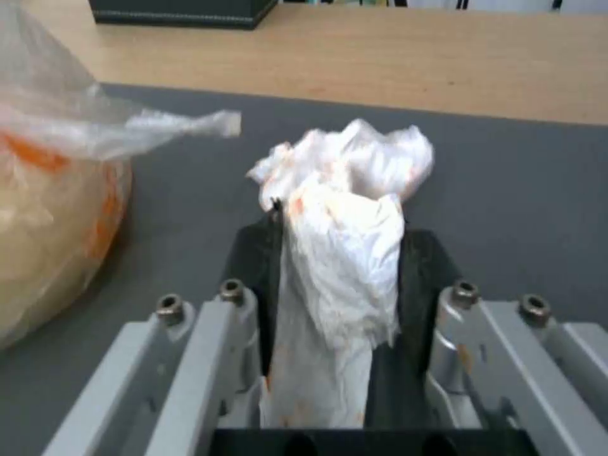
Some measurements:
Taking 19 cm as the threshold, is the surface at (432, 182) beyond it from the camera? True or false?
false
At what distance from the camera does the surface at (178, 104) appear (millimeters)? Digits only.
206
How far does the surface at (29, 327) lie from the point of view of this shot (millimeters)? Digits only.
97
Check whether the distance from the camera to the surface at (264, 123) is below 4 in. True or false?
false
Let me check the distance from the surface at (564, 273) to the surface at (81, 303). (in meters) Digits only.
0.173
